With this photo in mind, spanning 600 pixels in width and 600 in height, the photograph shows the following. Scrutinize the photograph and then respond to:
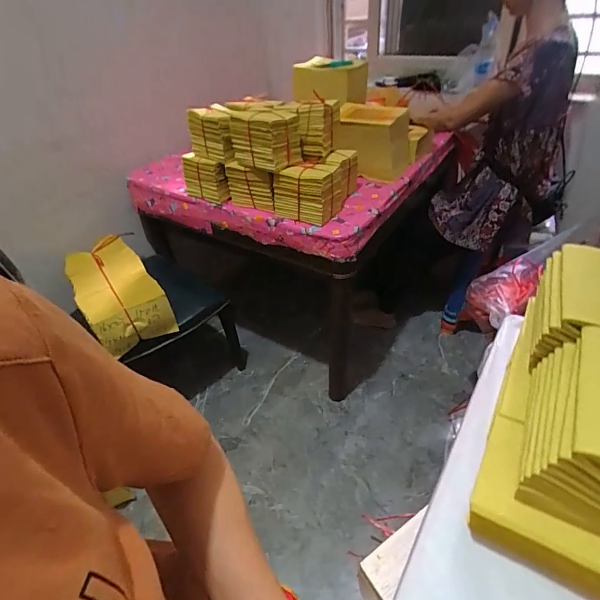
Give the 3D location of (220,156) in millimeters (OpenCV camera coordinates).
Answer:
(-253, -457, 1217)

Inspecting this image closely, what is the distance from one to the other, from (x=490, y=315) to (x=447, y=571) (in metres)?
0.922

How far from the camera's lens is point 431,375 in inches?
67.22

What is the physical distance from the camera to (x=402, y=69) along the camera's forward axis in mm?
1820

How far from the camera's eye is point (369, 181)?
1.357 metres

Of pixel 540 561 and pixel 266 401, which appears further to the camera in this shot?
pixel 266 401

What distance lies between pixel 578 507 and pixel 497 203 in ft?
3.936

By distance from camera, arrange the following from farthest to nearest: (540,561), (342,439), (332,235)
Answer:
1. (342,439)
2. (332,235)
3. (540,561)

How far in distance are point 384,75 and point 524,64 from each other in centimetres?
95.3

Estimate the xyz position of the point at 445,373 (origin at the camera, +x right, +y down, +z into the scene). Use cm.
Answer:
(65.6, 33.2, 172.4)

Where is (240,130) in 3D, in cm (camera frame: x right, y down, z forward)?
(-17.3, -49.2, 111.2)

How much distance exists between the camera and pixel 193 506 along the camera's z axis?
298 mm

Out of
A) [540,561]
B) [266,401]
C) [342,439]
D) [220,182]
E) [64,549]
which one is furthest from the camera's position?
[266,401]

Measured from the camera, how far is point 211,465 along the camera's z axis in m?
0.301

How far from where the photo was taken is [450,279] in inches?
70.95

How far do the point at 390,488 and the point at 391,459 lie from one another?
0.373ft

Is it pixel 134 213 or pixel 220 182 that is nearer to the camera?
pixel 220 182

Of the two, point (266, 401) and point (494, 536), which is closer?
point (494, 536)

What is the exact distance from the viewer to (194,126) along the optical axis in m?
1.220

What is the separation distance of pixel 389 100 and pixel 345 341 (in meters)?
1.276

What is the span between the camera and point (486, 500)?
0.385 meters

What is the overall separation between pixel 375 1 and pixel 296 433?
2.285 metres

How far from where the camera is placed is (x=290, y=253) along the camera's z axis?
1.241m
